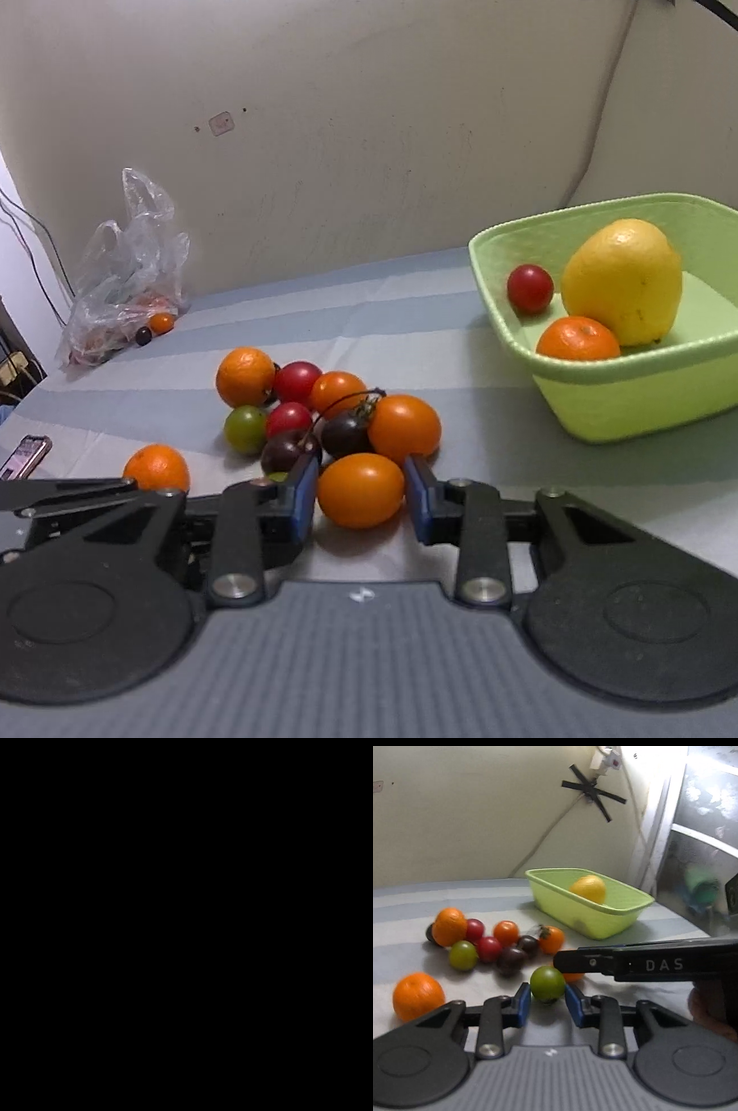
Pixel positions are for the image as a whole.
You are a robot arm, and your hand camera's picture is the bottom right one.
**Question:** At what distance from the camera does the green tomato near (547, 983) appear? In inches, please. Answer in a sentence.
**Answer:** The green tomato near (547, 983) sits 5.6 inches from the camera.

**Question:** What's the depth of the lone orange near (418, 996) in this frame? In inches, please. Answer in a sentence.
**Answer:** From where the picture was taken, the lone orange near (418, 996) is about 4.3 inches away.

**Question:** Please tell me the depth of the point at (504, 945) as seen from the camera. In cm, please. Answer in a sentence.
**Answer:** The distance between the lens and the point at (504, 945) is 20.4 centimeters.

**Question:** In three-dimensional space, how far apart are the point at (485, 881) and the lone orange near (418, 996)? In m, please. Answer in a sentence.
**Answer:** The distance of the point at (485, 881) from the lone orange near (418, 996) is about 0.348 meters.

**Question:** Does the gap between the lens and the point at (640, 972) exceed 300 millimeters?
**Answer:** No

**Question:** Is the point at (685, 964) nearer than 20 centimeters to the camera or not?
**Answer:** Yes

